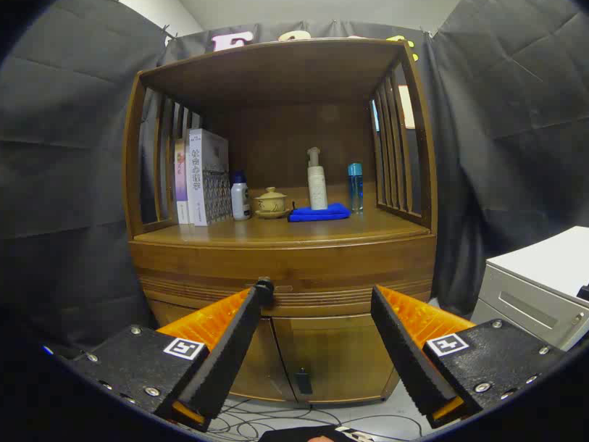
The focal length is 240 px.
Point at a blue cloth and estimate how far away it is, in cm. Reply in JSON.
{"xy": [338, 212], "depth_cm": 51.9}
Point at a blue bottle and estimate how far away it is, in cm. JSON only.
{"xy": [354, 169], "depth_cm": 58.2}
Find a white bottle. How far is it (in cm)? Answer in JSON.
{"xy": [316, 171], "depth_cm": 59.7}
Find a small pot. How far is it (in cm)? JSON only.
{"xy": [271, 201], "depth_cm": 55.7}
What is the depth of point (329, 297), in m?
0.329
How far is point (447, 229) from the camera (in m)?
1.105
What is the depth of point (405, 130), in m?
0.420
